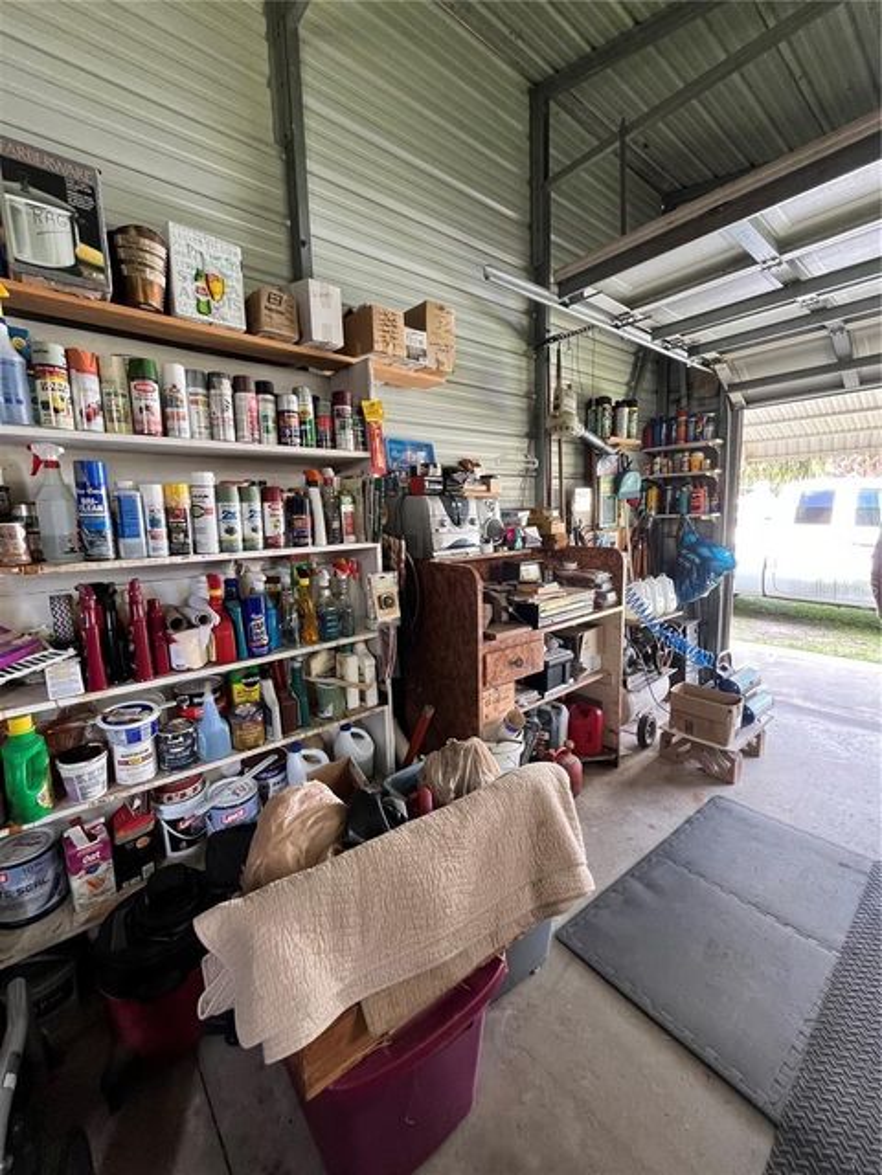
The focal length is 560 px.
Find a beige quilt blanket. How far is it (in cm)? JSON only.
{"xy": [394, 915], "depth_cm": 96.7}
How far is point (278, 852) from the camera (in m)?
1.02
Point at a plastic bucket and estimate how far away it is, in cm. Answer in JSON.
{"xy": [133, 738], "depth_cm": 135.8}
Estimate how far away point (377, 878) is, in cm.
96.4
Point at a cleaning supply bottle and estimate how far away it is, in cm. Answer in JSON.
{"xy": [54, 507], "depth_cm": 127.1}
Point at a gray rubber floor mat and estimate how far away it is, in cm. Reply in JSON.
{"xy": [726, 940], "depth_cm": 156.1}
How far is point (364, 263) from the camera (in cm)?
194.7
